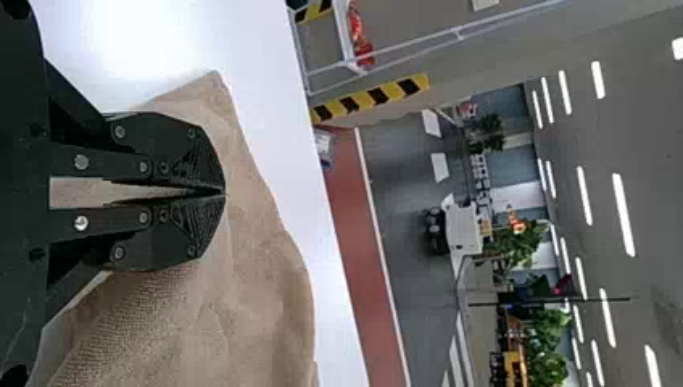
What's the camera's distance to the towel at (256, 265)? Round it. 0.37m.
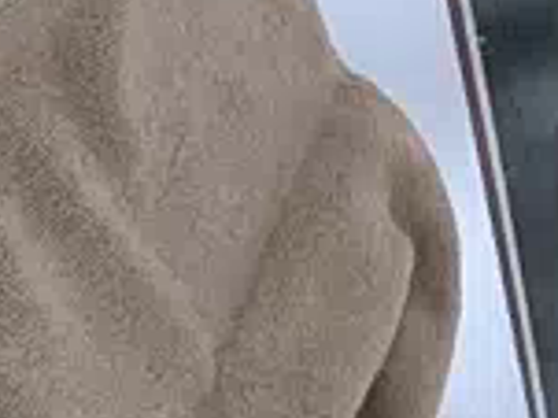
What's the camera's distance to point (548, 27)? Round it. 3.75m.
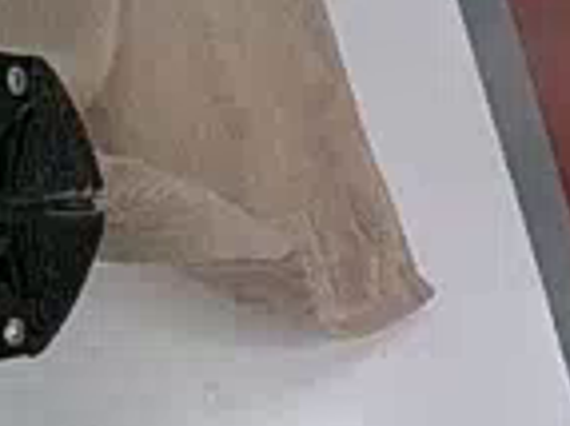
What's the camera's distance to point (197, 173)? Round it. 0.36m.
